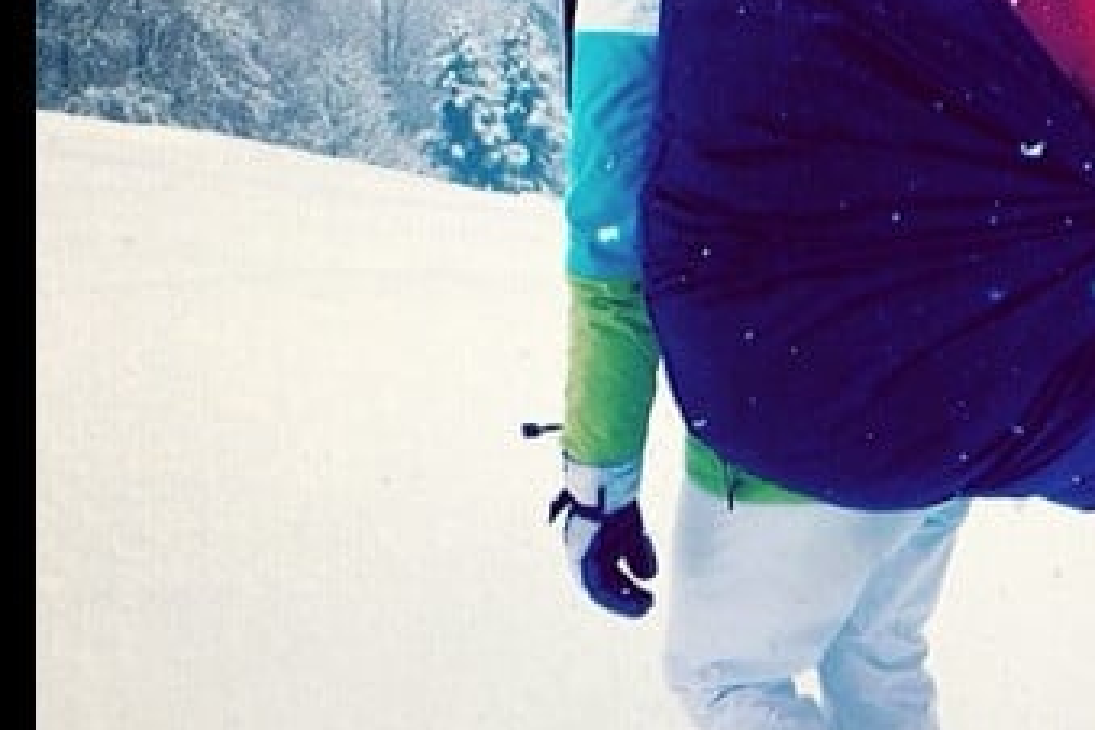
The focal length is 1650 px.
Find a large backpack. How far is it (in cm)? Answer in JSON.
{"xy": [980, 176], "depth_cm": 148.5}
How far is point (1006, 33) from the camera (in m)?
1.479
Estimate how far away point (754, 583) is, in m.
1.757
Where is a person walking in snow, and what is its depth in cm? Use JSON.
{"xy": [757, 547], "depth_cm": 174.3}
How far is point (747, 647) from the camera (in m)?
1.776
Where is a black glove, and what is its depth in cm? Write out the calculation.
Location: (605, 534)
Edge pixels: (576, 460), (631, 615)
Size in pixels = √((631 − 576)² + (615 − 460)²) = 164 px
Actual size ≈ 17.9 cm
Depth = focal length × actual size ÷ size in pixels = 1650 × 17.9 ÷ 164 = 180.1 cm
